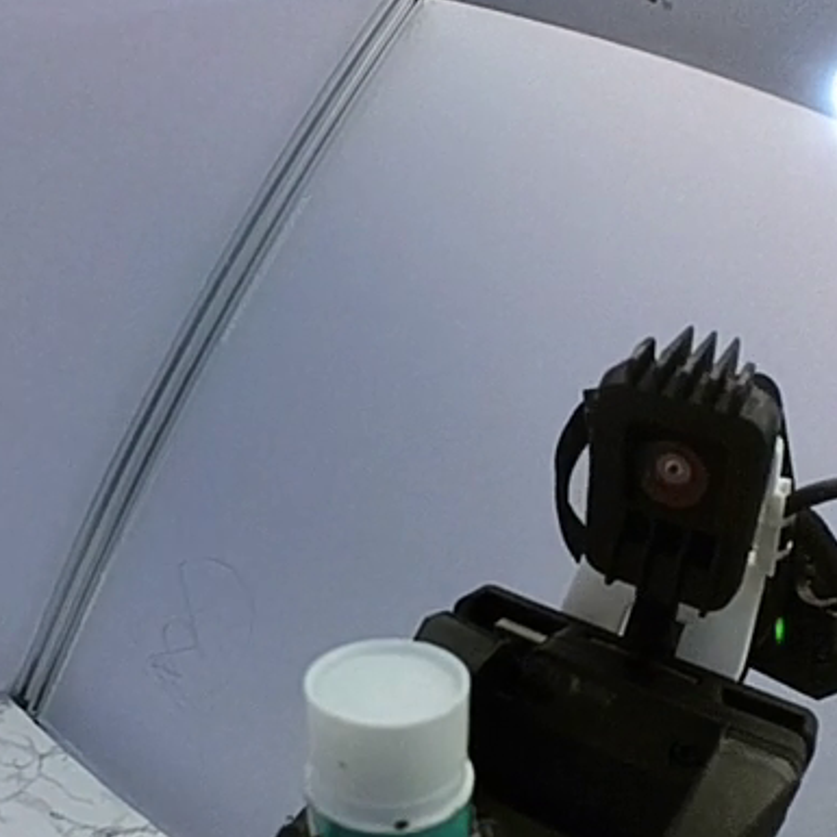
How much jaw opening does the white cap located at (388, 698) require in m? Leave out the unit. 0.016
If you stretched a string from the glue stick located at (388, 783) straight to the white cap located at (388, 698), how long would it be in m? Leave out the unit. 0.009
